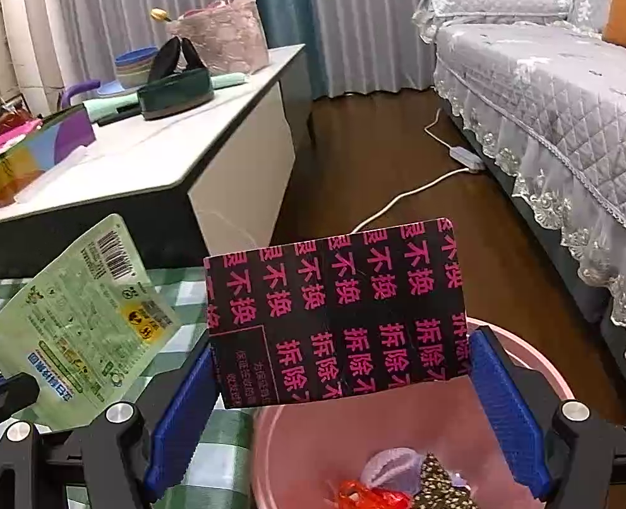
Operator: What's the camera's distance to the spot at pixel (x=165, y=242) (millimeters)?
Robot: 393 mm
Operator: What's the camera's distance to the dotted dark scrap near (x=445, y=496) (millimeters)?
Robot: 355 mm
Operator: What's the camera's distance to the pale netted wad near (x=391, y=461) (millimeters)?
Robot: 377 mm
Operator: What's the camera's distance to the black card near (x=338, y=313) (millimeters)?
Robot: 113 mm
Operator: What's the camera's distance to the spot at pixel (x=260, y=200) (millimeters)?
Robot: 631 mm
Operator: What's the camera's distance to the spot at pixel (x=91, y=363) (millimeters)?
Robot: 199 mm
